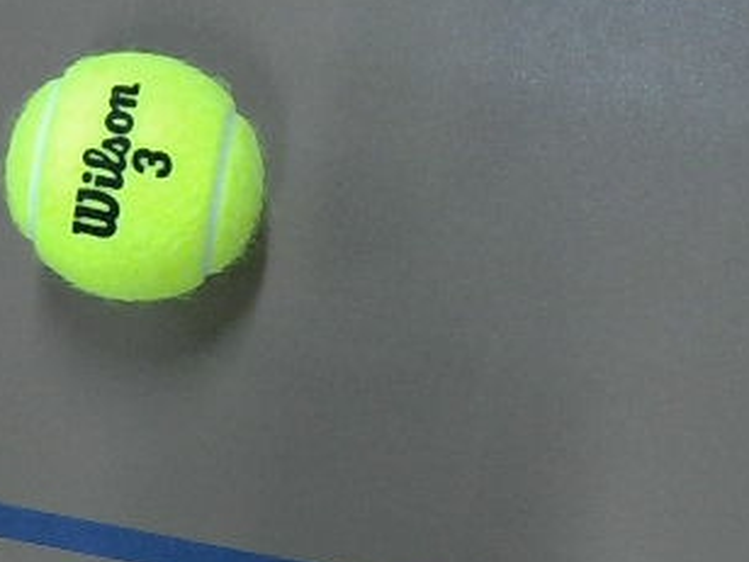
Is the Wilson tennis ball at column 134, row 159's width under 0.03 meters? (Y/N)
N.
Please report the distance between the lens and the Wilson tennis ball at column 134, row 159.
287 millimeters.
